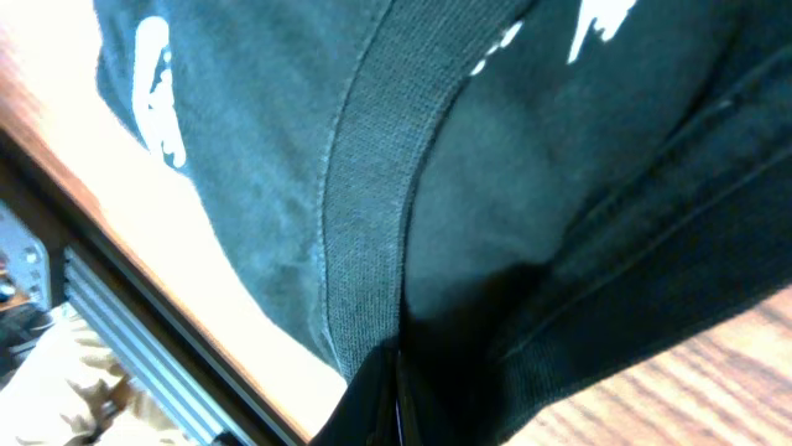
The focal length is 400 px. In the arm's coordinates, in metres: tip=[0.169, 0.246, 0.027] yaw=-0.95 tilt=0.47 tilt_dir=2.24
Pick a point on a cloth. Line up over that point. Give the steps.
Cloth: pixel (488, 172)
Going straight down, the gripper lands at: (414, 334)
Offset right in the picture ≈ 0.012 m
Offset up in the picture ≈ 0.044 m
Picture right, in the arm's axes = (cos(yaw), sin(yaw)) = (cos(-0.95), sin(-0.95)) = (0.582, -0.813)
Picture up, in the arm's axes = (-sin(yaw), cos(yaw)) = (0.813, 0.582)
Move = offset right * picture right + offset up * picture up = 0.012 * (0.582, -0.813) + 0.044 * (0.813, 0.582) = (0.043, 0.016) m
Goal = tip + move = (0.169, 0.246) + (0.043, 0.016) = (0.212, 0.262) m
Length of the move = sqrt(0.043^2 + 0.016^2) = 0.046 m
Lined up before the move (within 0.02 m)? 0.046 >= 0.02, so no
